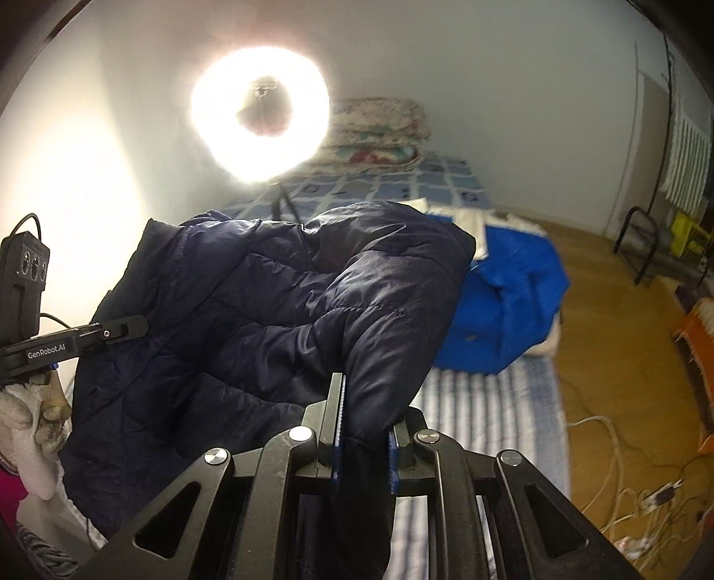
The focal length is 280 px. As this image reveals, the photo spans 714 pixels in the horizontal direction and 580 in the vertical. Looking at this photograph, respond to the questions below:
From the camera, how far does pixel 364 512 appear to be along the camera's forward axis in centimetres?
7.8

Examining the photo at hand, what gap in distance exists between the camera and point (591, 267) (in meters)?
1.062

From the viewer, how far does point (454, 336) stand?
1.077 feet

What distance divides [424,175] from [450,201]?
269 mm

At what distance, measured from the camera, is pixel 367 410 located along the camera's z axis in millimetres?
90

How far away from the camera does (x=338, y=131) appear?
921mm

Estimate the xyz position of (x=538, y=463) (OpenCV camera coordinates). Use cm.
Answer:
(21.5, 18.7, 24.3)

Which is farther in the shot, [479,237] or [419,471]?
[479,237]

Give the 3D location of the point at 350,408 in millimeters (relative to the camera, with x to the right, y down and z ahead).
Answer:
(-3, 36, 95)

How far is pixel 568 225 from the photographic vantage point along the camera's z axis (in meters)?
1.383

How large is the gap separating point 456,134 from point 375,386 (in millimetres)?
1560

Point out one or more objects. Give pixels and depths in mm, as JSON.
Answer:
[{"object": "tripod", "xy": [261, 112], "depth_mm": 411}]

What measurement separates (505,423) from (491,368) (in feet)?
0.249

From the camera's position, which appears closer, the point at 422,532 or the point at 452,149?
the point at 422,532

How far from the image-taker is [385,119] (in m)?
0.846

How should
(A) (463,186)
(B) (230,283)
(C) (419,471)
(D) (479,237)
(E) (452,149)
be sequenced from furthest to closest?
(E) (452,149) → (A) (463,186) → (D) (479,237) → (B) (230,283) → (C) (419,471)

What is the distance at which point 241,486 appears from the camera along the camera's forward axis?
5.7 cm

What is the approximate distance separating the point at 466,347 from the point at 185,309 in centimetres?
30.4
